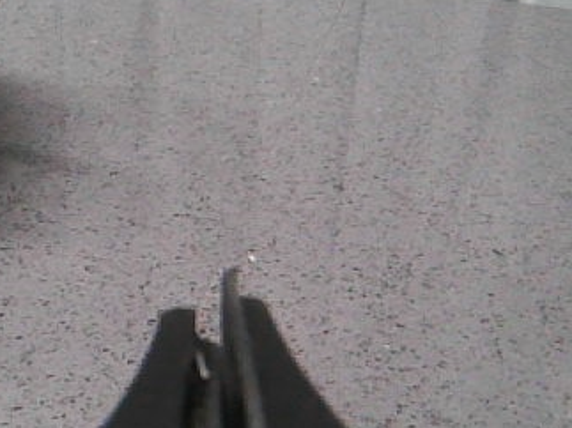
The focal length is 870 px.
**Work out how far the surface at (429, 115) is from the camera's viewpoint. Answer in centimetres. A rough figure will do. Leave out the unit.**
54

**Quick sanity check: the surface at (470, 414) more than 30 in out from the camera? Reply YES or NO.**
NO

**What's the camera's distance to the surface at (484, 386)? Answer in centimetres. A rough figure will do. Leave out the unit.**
36

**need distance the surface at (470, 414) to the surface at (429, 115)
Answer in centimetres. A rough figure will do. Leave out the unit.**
24

